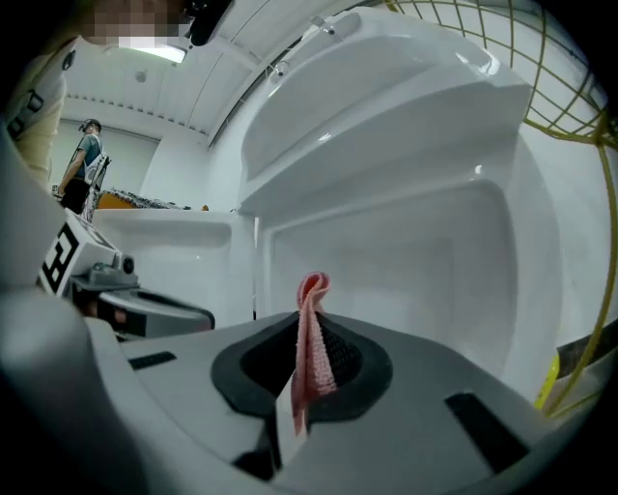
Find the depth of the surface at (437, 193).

I'd say 74 mm.

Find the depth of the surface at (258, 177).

I'd say 141 mm.

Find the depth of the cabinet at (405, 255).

I'd say 211 mm.

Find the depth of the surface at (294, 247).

I'd say 215 mm.

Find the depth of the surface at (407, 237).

I'd say 200 mm.

